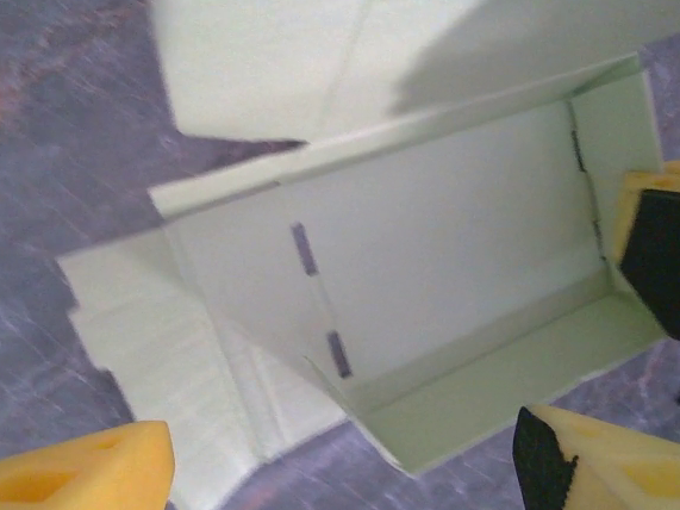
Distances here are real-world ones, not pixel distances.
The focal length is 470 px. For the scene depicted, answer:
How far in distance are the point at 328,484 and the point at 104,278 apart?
4.73 inches

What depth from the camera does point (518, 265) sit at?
21.8 cm

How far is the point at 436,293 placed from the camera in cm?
20.4

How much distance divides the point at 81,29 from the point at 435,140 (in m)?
0.138

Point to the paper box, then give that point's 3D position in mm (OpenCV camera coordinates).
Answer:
(437,292), at (42, 16, 204)

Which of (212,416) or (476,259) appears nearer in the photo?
(212,416)

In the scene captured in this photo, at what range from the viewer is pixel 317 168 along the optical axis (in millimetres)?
176

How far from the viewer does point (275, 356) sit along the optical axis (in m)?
0.183

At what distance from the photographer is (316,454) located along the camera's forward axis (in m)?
0.190

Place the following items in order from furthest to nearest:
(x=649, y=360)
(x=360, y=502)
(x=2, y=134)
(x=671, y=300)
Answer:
1. (x=649, y=360)
2. (x=360, y=502)
3. (x=671, y=300)
4. (x=2, y=134)

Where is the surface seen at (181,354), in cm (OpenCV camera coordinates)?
(-5.8, 3.7, 17.1)

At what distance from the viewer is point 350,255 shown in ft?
0.625

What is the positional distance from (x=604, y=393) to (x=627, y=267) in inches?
3.42

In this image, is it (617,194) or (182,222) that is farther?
(617,194)

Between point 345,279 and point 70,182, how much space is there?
105 millimetres

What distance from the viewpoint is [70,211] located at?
15.8 centimetres

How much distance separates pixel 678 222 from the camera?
0.159 meters

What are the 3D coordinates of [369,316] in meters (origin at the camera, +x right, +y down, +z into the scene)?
(0.012, 0.025, 0.195)
